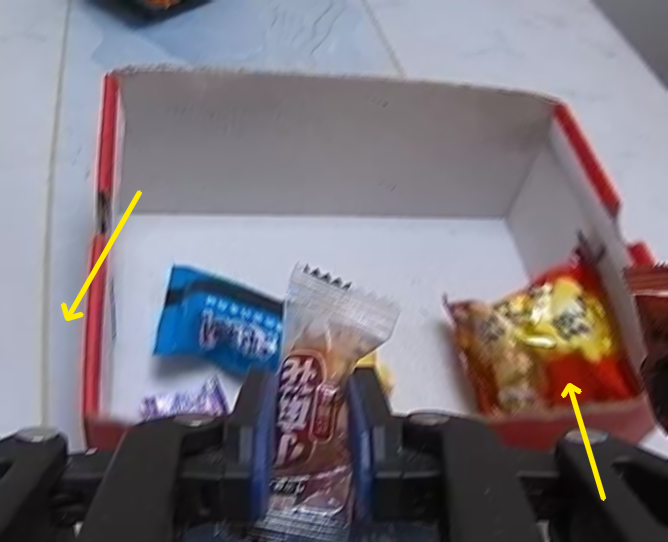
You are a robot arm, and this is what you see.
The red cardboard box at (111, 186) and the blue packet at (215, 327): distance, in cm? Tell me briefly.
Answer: approx 8.8 cm
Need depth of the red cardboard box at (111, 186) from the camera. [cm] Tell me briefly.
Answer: About 32.4 cm.
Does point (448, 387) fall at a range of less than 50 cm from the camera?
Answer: Yes.
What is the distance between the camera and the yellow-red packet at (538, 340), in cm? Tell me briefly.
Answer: Depth: 35.9 cm.
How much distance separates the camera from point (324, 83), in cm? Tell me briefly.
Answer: Somewhere near 39.6 cm.
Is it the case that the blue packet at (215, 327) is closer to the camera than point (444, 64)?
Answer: Yes.
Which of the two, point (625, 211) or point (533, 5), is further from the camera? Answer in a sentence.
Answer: Point (533, 5) sits farther back.
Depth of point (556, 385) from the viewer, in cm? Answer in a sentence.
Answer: It's about 35.7 cm away.
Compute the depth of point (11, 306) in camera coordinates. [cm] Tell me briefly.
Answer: Around 37.9 cm.
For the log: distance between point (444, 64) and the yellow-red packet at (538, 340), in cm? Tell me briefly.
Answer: Roughly 35.3 cm in a straight line.
